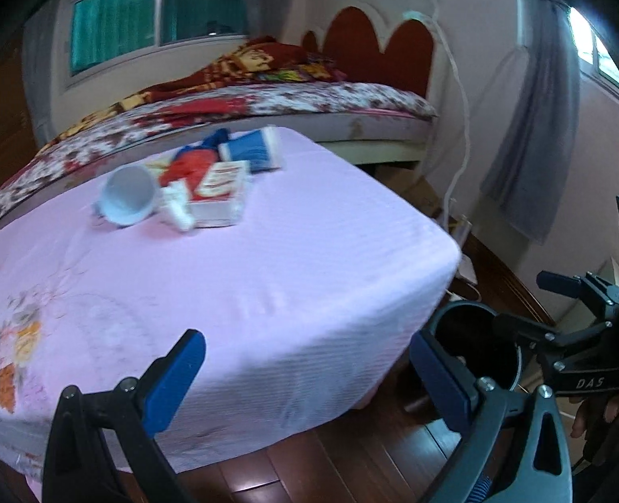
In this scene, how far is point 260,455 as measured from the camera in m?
0.392

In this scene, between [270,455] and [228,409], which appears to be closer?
[228,409]

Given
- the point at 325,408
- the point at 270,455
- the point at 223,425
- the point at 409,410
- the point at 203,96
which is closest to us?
the point at 223,425

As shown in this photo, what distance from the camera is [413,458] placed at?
1.259 feet

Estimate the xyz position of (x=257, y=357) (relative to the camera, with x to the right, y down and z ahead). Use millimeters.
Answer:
(-38, 77, 165)

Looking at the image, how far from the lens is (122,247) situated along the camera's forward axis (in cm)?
23.3

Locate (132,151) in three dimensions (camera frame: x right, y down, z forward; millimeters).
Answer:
(-445, -261, 466)

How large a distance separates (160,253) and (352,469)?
56.2cm

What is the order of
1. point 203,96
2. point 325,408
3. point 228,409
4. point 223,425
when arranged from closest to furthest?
point 228,409
point 223,425
point 325,408
point 203,96

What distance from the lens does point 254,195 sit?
31.4 cm

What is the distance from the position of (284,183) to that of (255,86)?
36.90 inches

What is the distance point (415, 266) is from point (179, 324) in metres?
0.222

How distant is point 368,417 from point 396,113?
0.994 metres

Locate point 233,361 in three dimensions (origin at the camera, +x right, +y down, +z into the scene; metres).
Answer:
(-0.055, 0.080, 0.159)

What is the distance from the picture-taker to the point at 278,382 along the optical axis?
19.5 cm

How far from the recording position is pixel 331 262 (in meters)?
0.227

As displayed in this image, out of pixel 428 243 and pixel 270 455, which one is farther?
pixel 270 455

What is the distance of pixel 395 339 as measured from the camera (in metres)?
0.274

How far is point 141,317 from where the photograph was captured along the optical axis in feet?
0.559

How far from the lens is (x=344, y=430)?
448 mm

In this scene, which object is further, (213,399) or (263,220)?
(263,220)

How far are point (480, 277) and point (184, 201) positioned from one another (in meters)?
1.047

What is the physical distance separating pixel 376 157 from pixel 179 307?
2.939 ft
